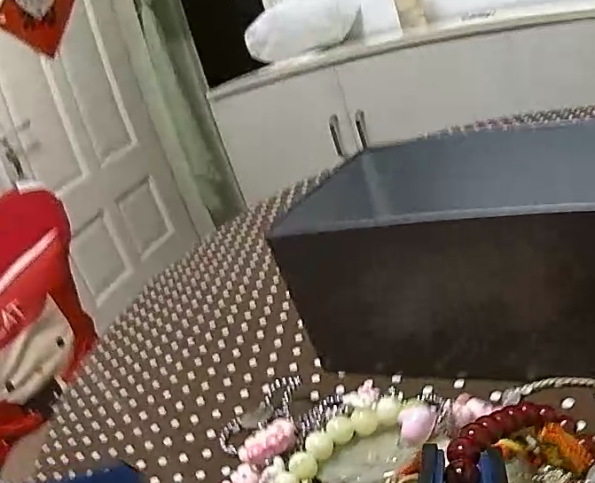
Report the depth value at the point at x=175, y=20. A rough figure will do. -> ~8 ft
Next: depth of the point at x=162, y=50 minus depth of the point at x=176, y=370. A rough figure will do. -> ~7 ft
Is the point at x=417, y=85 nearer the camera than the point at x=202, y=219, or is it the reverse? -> The point at x=417, y=85
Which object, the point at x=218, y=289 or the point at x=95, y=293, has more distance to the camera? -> The point at x=95, y=293
